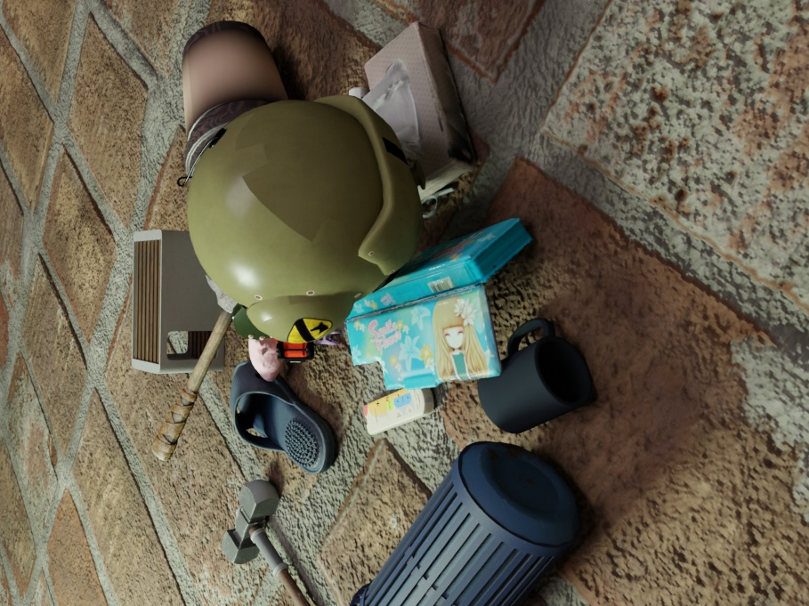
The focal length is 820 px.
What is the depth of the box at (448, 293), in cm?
86.2
